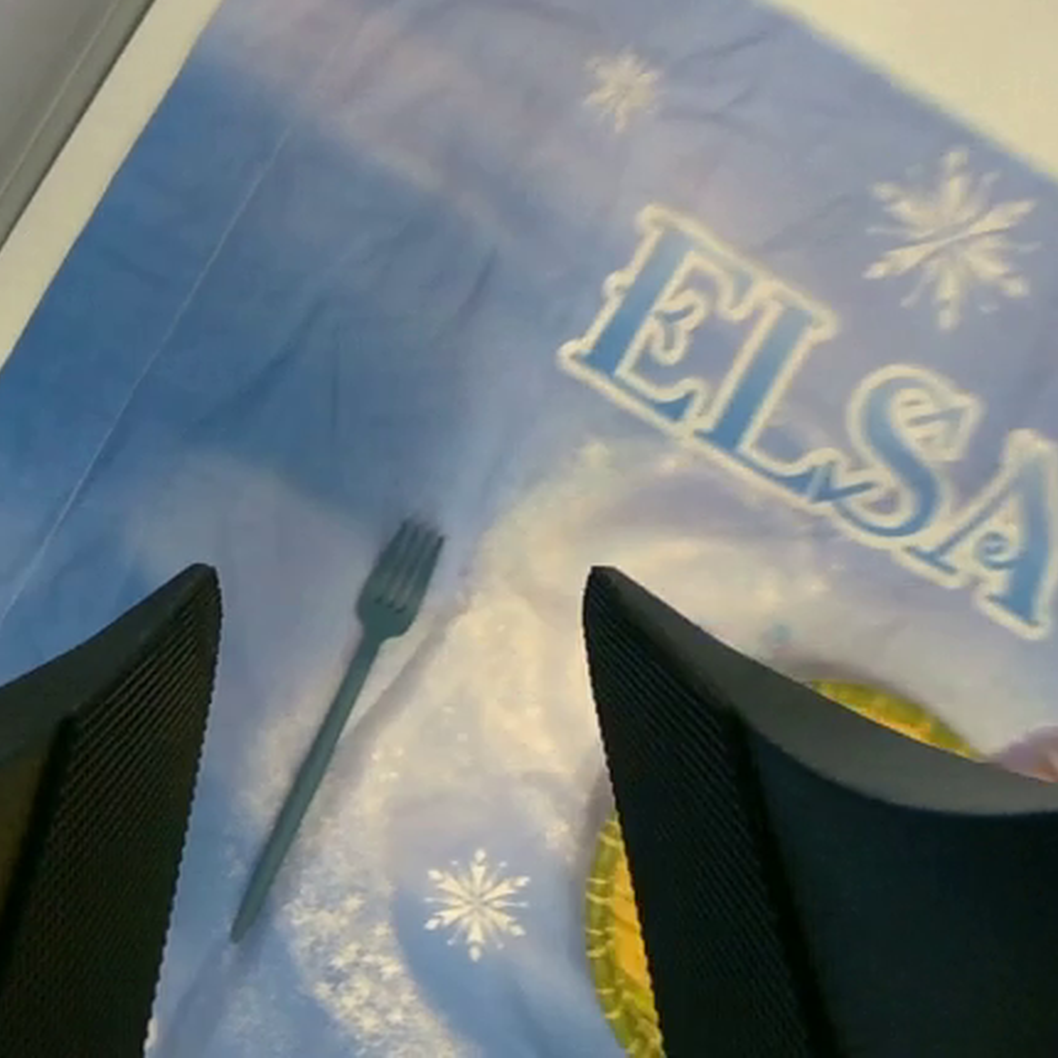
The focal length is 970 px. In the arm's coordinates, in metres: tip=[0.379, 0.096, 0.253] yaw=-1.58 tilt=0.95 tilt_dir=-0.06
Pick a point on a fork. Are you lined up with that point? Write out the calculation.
Fork: at (404, 567)
Where the gripper would land if lowered straight down: (366, 560)
Error right in the picture: about 0.014 m
Error up in the picture: about -0.003 m
Picture right, in the arm's axes = (cos(yaw), sin(yaw)) = (cos(-1.58), sin(-1.58)) = (-0.009, -1.000)
Picture up, in the arm's axes = (-sin(yaw), cos(yaw)) = (1.000, -0.009)
Move = error right * picture right + error up * picture up = 0.014 * (-0.009, -1.000) + (-0.003) * (1.000, -0.009) = (-0.003, -0.014) m
New position = tip + move = (0.379, 0.096) + (-0.003, -0.014) = (0.376, 0.082) m
Length of the move = sqrt((-0.003)^2 + (-0.014)^2) = 0.014 m
Lined up (within 0.02 m)? 0.014 < 0.02, so yes
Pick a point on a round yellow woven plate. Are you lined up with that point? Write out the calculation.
Round yellow woven plate: at (618, 958)
Where the gripper would land if lowered straight down: (366, 560)
Error right in the picture: about 0.095 m
Error up in the picture: about -0.152 m
Picture right, in the arm's axes = (cos(yaw), sin(yaw)) = (cos(-1.58), sin(-1.58)) = (-0.009, -1.000)
Picture up, in the arm's axes = (-sin(yaw), cos(yaw)) = (1.000, -0.009)
Move = error right * picture right + error up * picture up = 0.095 * (-0.009, -1.000) + (-0.152) * (1.000, -0.009) = (-0.153, -0.094) m
New position = tip + move = (0.379, 0.096) + (-0.153, -0.094) = (0.226, 0.002) m
Length of the move = sqrt((-0.153)^2 + (-0.094)^2) = 0.180 m
Lined up (within 0.02 m)? 0.180 >= 0.02, so no
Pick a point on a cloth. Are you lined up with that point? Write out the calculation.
Cloth: at (508, 234)
Where the gripper would land if lowered straight down: (366, 560)
Error right in the picture: about 0.057 m
Error up in the picture: about 0.130 m
Picture right, in the arm's axes = (cos(yaw), sin(yaw)) = (cos(-1.58), sin(-1.58)) = (-0.009, -1.000)
Picture up, in the arm's axes = (-sin(yaw), cos(yaw)) = (1.000, -0.009)
Move = error right * picture right + error up * picture up = 0.057 * (-0.009, -1.000) + 0.130 * (1.000, -0.009) = (0.129, -0.058) m
New position = tip + move = (0.379, 0.096) + (0.129, -0.058) = (0.508, 0.038) m
Length of the move = sqrt(0.129^2 + (-0.058)^2) = 0.141 m
Lined up (within 0.02 m)? 0.141 >= 0.02, so no
